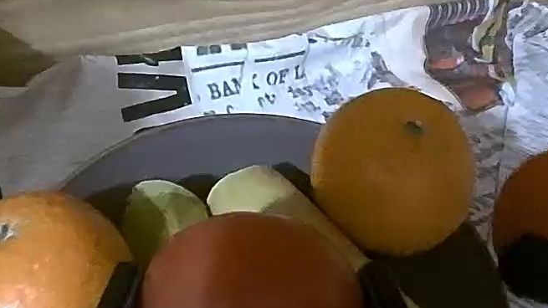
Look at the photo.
**Question:** the small orange at column 394, row 167 how wide
(in centimetres)
**Answer:** About 6.2 cm, judging by the image.

